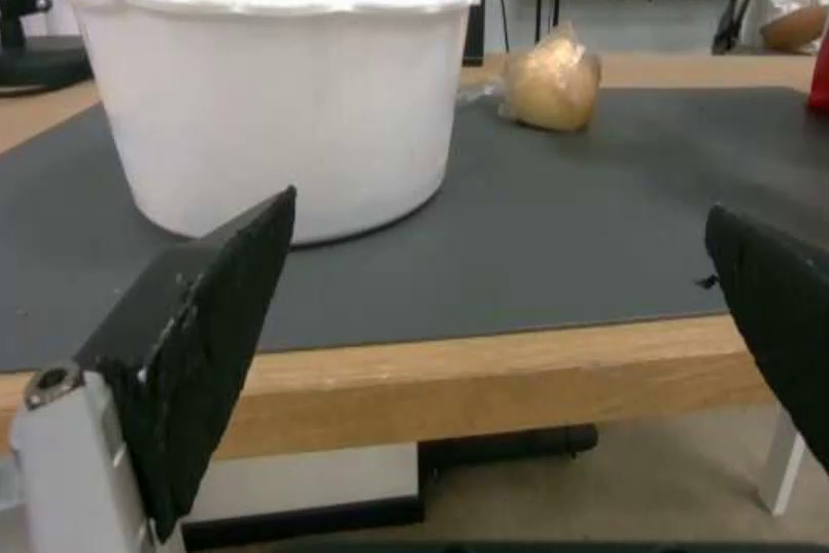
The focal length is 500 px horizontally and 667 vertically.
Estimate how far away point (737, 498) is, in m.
1.16
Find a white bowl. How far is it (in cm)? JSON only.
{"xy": [245, 85], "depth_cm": 21.3}
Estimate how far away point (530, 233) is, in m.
0.28
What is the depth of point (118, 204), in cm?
29.1
